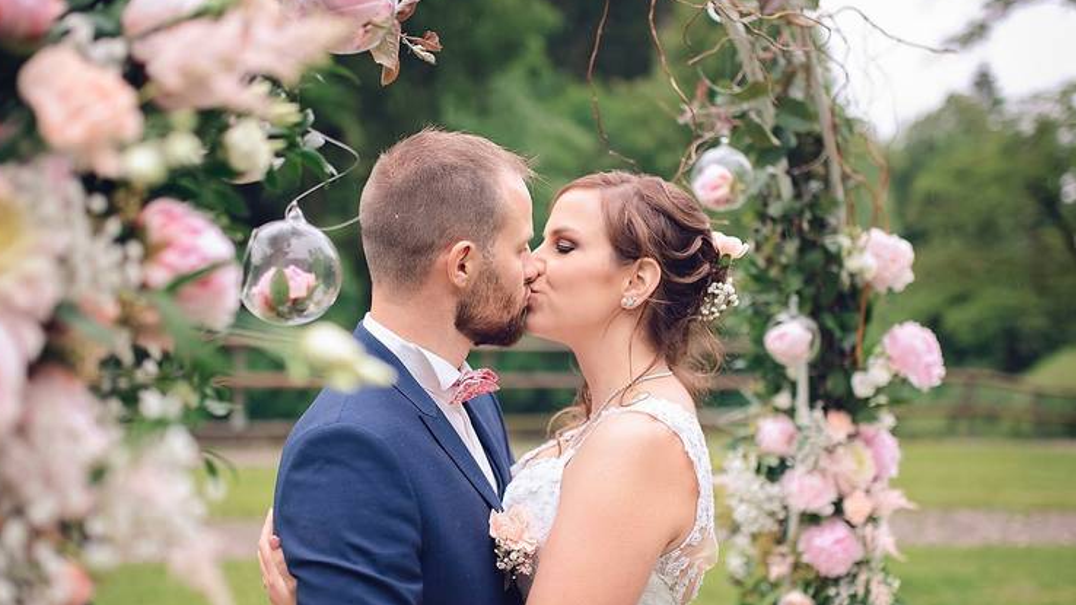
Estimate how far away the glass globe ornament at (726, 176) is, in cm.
333.2
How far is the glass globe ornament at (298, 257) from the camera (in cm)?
218.4
